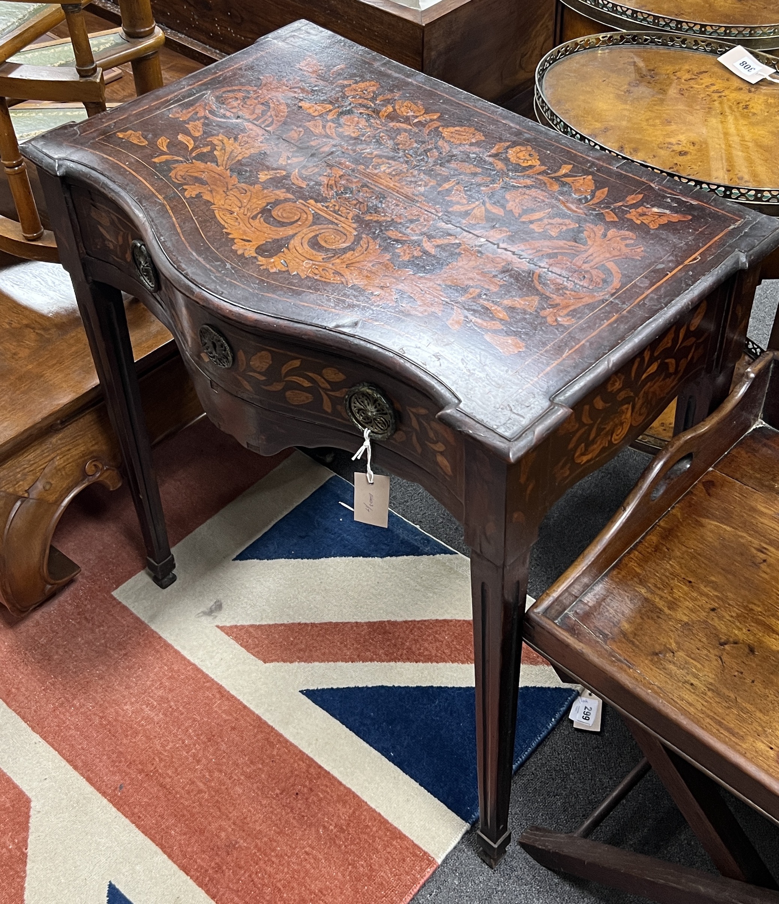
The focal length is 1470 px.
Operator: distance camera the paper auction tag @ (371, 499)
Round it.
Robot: 1.6m.
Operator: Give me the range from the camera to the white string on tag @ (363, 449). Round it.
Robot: 1.6m.
